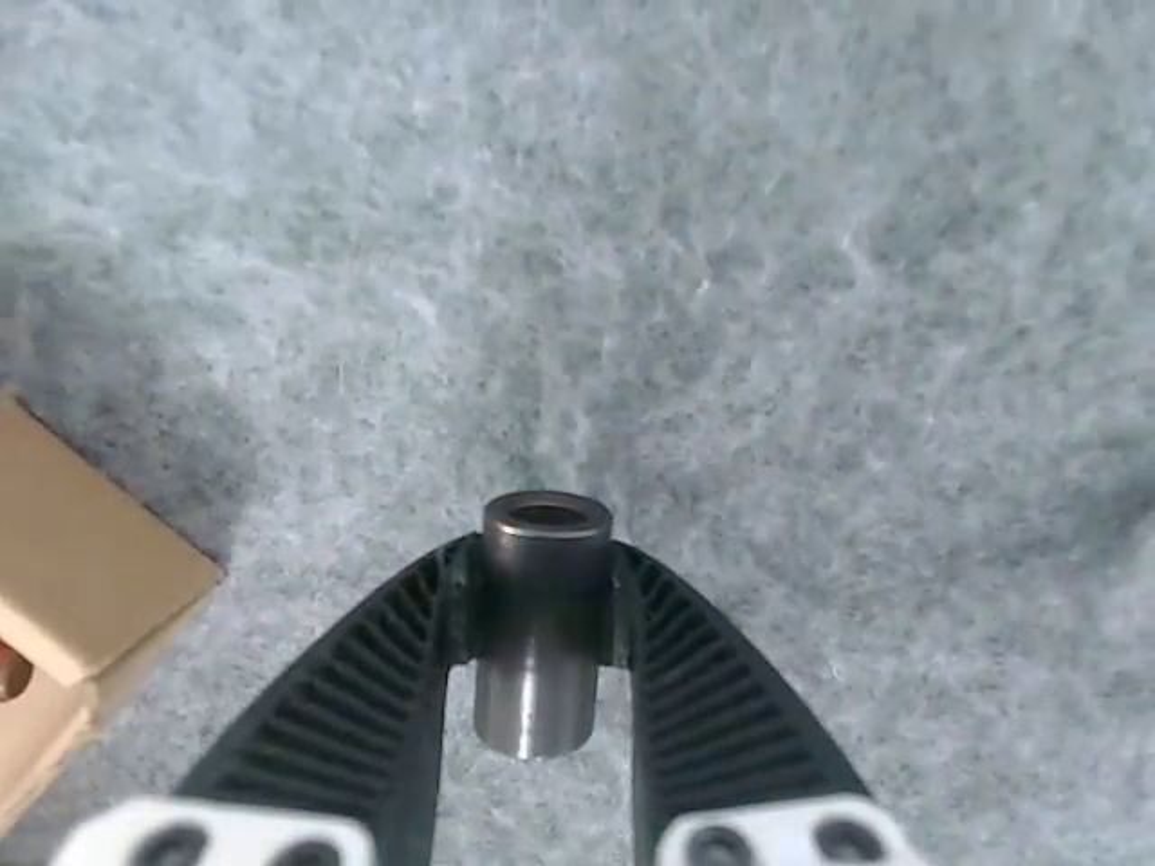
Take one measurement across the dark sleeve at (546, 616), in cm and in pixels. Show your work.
Real span ≈ 3.9 cm
Edges: (531, 756), (561, 493)
Span in pixels = √((561 − 531)² + (756 − 493)²) = 265 px
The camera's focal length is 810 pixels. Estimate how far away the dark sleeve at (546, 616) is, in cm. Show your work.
Distance from the camera = focal length × real span / span in pixels = 810 × 3.9 / 265 = 11.9 cm
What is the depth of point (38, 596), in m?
0.117
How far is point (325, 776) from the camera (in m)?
0.083
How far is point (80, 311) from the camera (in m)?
0.143
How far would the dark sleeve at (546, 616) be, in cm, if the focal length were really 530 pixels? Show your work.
Distance from the camera = focal length × real span / span in pixels = 530 × 3.9 / 265 = 7.8 cm
